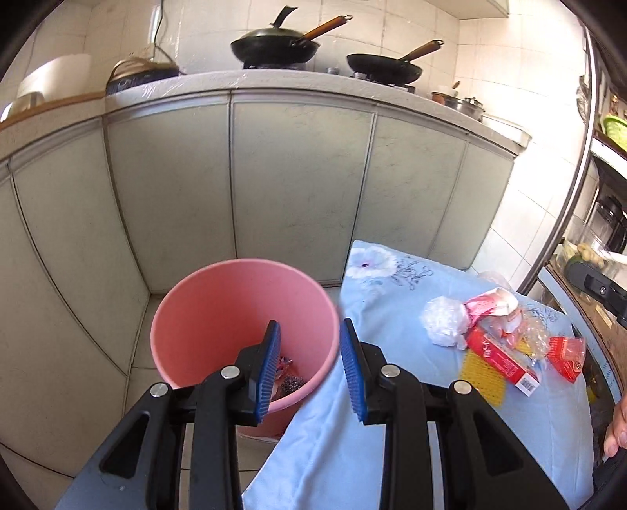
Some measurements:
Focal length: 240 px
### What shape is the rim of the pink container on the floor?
Round

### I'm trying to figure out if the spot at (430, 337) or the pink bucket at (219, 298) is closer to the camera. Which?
spot at (430, 337)

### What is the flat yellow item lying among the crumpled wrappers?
It looks like a yellow sponge or cloth with a textured surface.

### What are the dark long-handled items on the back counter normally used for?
Cooking or frying food

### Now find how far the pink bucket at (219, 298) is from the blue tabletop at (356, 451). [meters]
0.281

